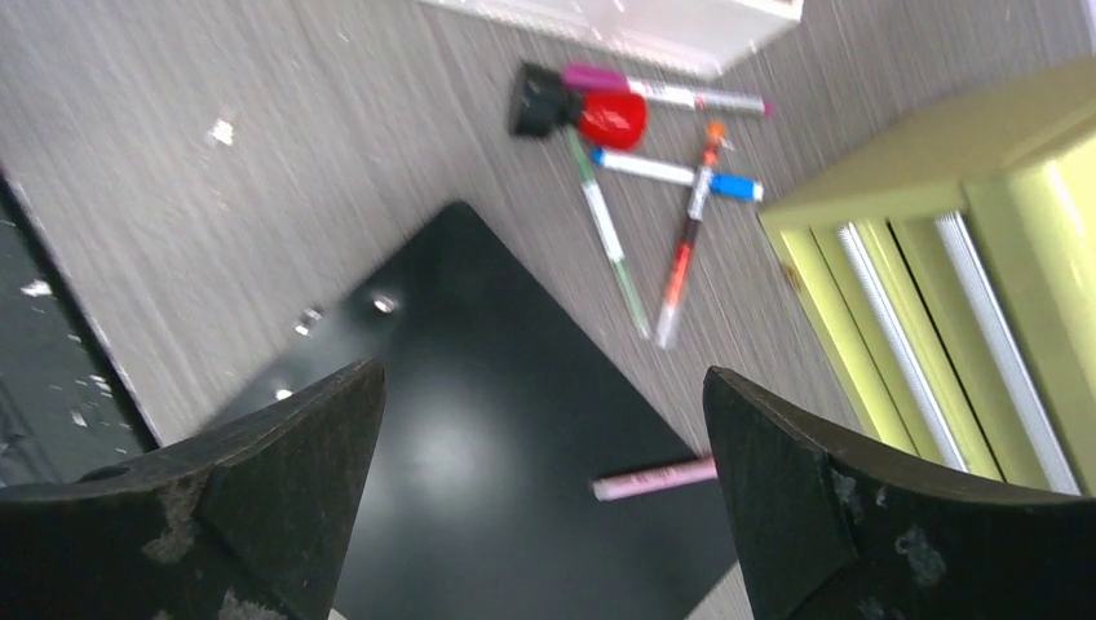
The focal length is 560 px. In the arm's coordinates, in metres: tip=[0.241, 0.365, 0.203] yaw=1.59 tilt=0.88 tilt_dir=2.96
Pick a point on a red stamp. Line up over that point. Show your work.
Red stamp: pixel (605, 116)
Going straight down, the gripper lands at: (471, 332)
Offset right in the image ≈ 0.072 m
Offset up in the image ≈ 0.124 m
Image right, in the arm's axes = (cos(yaw), sin(yaw)) = (cos(1.59), sin(1.59)) = (-0.019, 1.000)
Image up, in the arm's axes = (-sin(yaw), cos(yaw)) = (-1.000, -0.019)
Move = offset right × image right + offset up × image up = 0.072 × (-0.019, 1.000) + 0.124 × (-1.000, -0.019) = (-0.125, 0.070) m
Target = tip + move = (0.241, 0.365) + (-0.125, 0.070) = (0.116, 0.435) m
Distance to move = √((-0.125)² + 0.070²) = 0.143 m
Already lined up (within 0.02 m)? 0.143 ≥ 0.02, so no
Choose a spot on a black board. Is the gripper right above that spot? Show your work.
Black board: pixel (491, 441)
Going straight down, the gripper lands at: (471, 332)
Offset right in the image ≈ 0.013 m
Offset up in the image ≈ -0.066 m
Image right, in the arm's axes = (cos(yaw), sin(yaw)) = (cos(1.59), sin(1.59)) = (-0.019, 1.000)
Image up, in the arm's axes = (-sin(yaw), cos(yaw)) = (-1.000, -0.019)
Move = offset right × image right + offset up × image up = 0.013 × (-0.019, 1.000) + (-0.066) × (-1.000, -0.019) = (0.066, 0.014) m
Target = tip + move = (0.241, 0.365) + (0.066, 0.014) = (0.307, 0.379) m
Distance to move = √(0.066² + 0.014²) = 0.067 m
Lined up (within 0.02 m)? 0.067 ≥ 0.02, so no
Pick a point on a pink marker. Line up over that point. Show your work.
Pink marker: pixel (653, 479)
Going straight down, the gripper lands at: (471, 332)
Offset right in the image ≈ 0.116 m
Offset up in the image ≈ -0.097 m
Image right, in the arm's axes = (cos(yaw), sin(yaw)) = (cos(1.59), sin(1.59)) = (-0.019, 1.000)
Image up, in the arm's axes = (-sin(yaw), cos(yaw)) = (-1.000, -0.019)
Move = offset right × image right + offset up × image up = 0.116 × (-0.019, 1.000) + (-0.097) × (-1.000, -0.019) = (0.095, 0.118) m
Target = tip + move = (0.241, 0.365) + (0.095, 0.118) = (0.336, 0.483) m
Distance to move = √(0.095² + 0.118²) = 0.151 m
Already lined up (within 0.02 m)? 0.151 ≥ 0.02, so no
